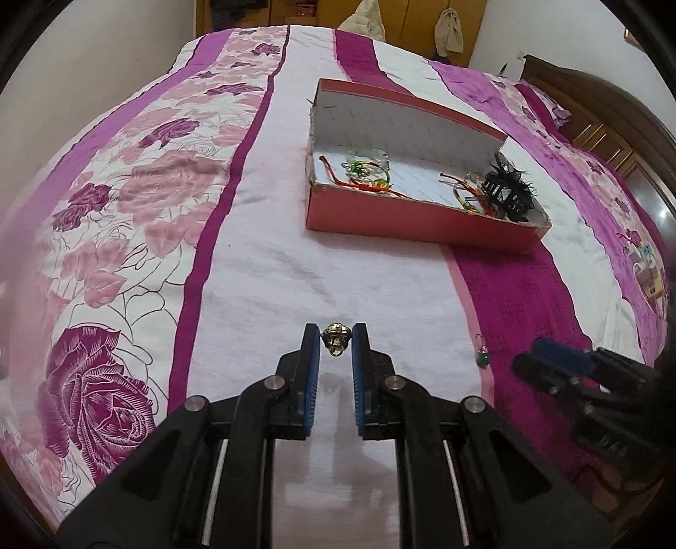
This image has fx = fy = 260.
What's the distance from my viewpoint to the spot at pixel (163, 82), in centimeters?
50.2 centimeters
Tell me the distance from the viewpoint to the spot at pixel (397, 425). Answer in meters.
0.066 meters
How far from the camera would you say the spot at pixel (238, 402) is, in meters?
0.069 meters
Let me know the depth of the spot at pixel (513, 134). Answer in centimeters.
57.7 centimeters
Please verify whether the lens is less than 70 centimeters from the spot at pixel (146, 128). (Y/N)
Y
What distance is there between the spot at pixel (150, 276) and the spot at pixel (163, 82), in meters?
0.773 meters
